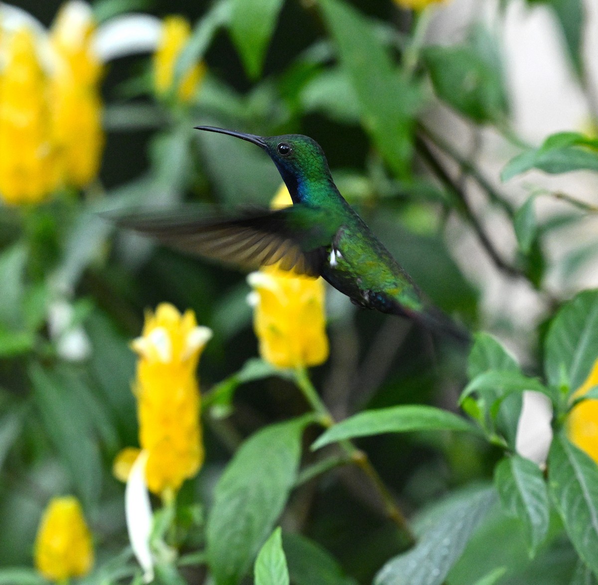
Judging from the image, how far is the hummingbird at (302,236) from the yellow flower bud at (167,400)? Round it. Answer in a sentence. -> The 3D distance between the hummingbird at (302,236) and the yellow flower bud at (167,400) comes to 15cm.
What's the overall length of the yellow flower bud at (167,400)? Round it. Answer in a sentence. -> In the real world, the longest dimension of the yellow flower bud at (167,400) is about 7cm.
Estimate the camera's range to the yellow flower bud at (167,400). Round it. Answer in a sentence. -> Judging by eye, the yellow flower bud at (167,400) is 48cm from the camera.
Tell me if the yellow flower bud at (167,400) would slide into a 5cm opening without touching the sides. -> yes
Check the length of the hummingbird. Round it. Tell me briefly. -> Taking its longest dimension, the hummingbird measures about 10cm.
